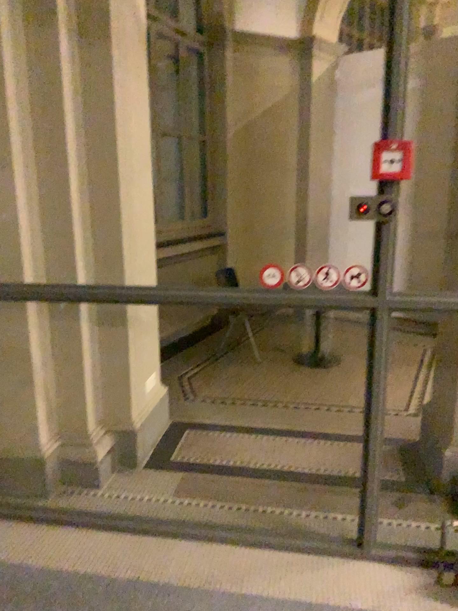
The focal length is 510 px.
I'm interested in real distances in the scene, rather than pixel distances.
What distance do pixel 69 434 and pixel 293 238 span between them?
1.70 m

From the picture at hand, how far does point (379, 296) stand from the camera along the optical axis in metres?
1.93

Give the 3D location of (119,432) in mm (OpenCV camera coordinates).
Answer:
(-632, 774, 2943)

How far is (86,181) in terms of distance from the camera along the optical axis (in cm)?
267

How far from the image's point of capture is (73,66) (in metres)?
2.52

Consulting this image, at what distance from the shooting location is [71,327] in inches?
108

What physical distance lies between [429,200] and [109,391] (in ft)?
6.44

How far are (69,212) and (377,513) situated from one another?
2.17m

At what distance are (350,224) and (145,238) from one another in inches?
52.2

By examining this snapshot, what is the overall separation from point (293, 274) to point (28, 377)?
60.1 inches

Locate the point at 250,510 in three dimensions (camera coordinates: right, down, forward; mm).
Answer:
(113, 1065, 2543)

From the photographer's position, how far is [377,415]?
212cm

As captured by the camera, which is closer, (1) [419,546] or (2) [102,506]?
(1) [419,546]

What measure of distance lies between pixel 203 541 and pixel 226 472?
2.00 ft

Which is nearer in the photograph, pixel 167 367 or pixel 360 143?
pixel 360 143

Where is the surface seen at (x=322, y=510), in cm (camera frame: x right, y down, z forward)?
(47, 106, 254)

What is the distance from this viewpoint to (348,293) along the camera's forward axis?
198cm

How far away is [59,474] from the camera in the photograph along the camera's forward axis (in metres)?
2.72

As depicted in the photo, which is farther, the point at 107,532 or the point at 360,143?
the point at 107,532

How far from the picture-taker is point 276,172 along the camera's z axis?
1.96 meters

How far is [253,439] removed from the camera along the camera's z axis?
3203 mm

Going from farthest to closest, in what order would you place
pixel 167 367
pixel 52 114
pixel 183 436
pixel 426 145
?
pixel 167 367 → pixel 183 436 → pixel 52 114 → pixel 426 145

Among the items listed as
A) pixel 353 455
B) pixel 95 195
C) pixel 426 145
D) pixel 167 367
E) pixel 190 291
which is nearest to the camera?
pixel 426 145
